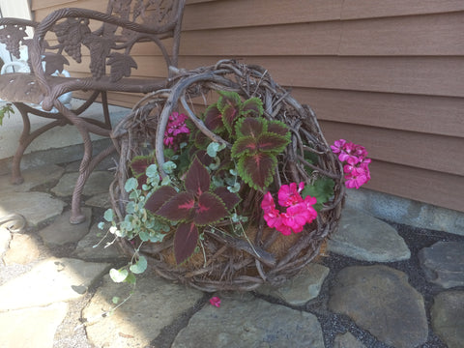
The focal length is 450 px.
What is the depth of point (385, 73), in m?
1.374
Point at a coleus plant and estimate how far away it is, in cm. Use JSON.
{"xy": [191, 207], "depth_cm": 92.2}
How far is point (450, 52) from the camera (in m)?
1.246
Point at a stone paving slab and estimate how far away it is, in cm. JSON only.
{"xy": [367, 239], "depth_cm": 134.7}
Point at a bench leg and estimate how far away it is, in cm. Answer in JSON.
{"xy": [28, 139], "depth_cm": 173.0}
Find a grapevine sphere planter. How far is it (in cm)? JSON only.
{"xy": [255, 236], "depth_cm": 101.2}
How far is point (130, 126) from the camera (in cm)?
107.8
